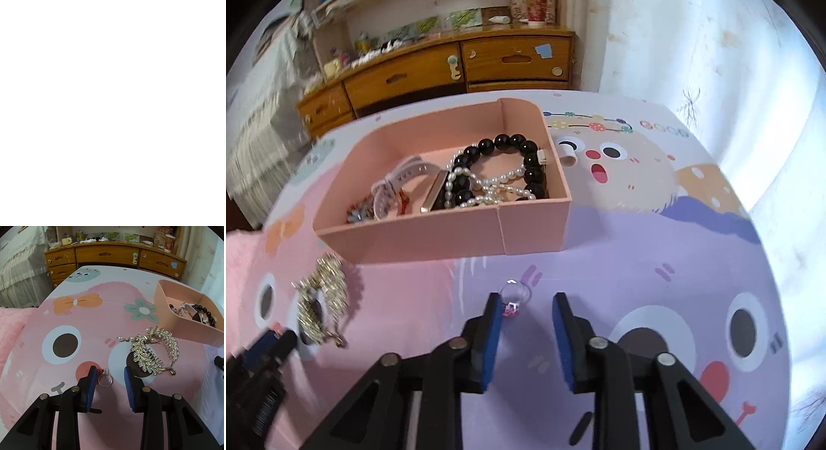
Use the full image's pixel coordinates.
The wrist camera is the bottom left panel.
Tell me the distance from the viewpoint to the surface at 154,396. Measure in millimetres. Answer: 64 mm
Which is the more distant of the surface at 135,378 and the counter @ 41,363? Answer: the counter @ 41,363
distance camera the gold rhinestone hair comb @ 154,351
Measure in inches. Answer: 5.6 in
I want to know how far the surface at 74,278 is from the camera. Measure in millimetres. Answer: 273 mm
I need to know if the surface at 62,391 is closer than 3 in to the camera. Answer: no
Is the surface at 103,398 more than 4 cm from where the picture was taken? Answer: yes
